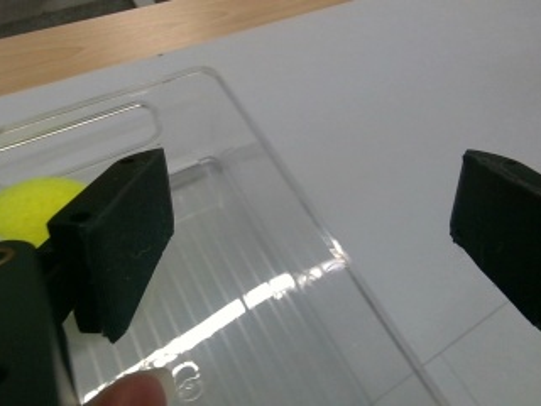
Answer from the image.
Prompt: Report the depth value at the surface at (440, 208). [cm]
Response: Close to 24.9 cm.

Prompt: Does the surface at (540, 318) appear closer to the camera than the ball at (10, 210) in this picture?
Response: yes

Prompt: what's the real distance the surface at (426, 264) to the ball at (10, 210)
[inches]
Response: Around 8.8 in.

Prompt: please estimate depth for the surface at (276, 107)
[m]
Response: Somewhere near 0.289 m.

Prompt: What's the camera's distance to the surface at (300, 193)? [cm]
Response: Roughly 24.8 cm.

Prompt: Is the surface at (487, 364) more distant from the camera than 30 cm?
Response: no

